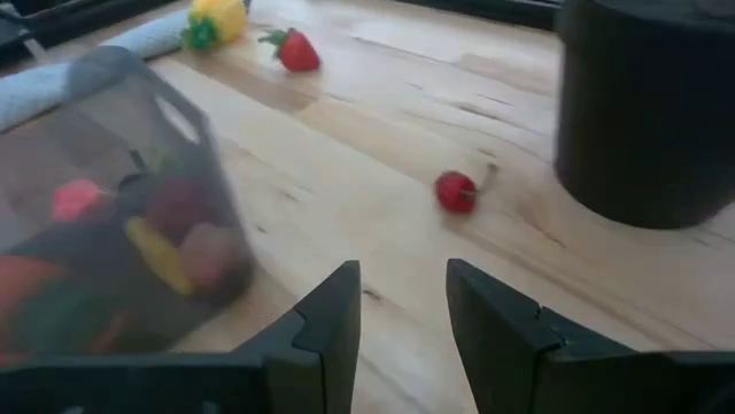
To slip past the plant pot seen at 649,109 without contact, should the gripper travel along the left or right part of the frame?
left
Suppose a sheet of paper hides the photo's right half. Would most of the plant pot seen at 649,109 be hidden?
yes
